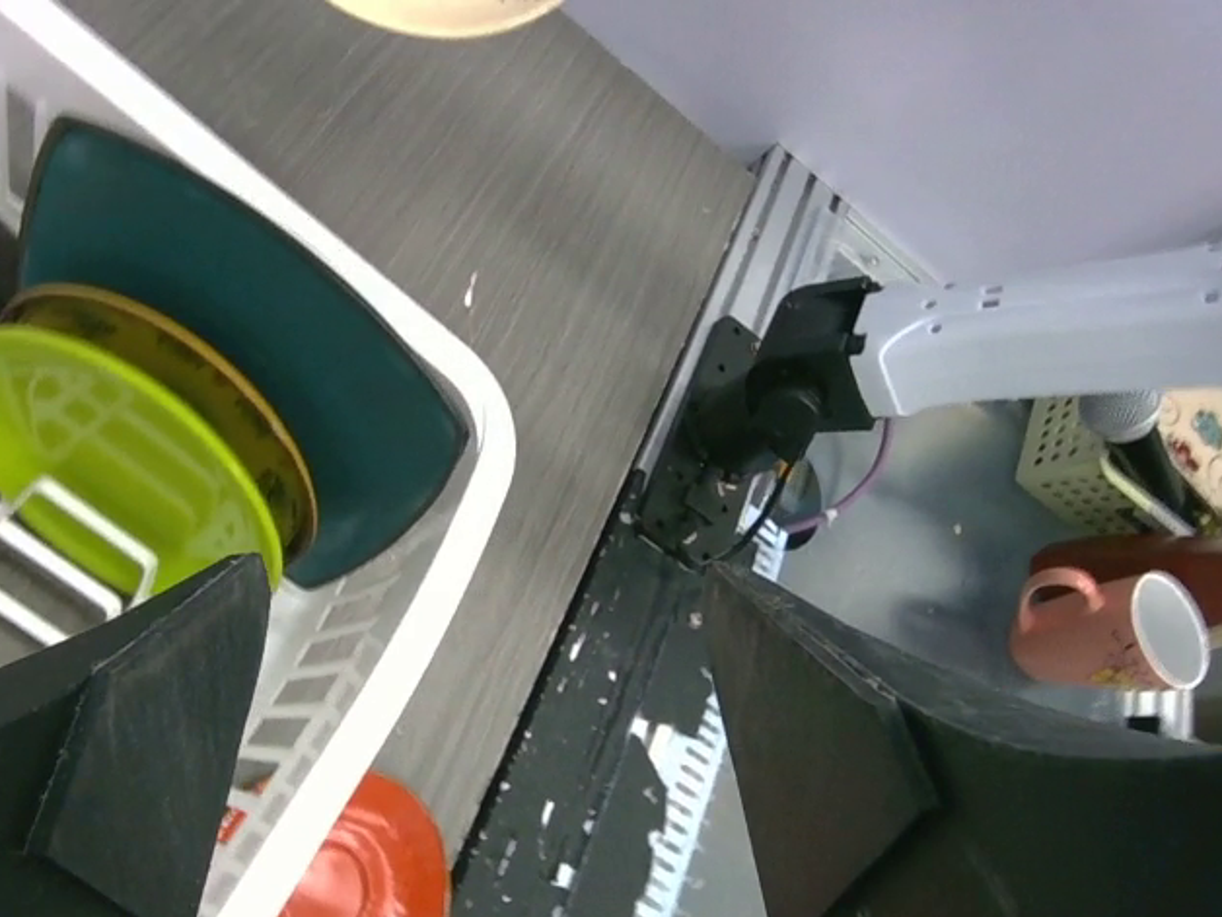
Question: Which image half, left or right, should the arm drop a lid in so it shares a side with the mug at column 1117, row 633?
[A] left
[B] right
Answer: B

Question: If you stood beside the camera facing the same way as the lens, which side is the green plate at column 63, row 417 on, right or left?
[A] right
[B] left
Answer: B

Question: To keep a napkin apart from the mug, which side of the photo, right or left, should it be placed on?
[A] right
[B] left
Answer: B

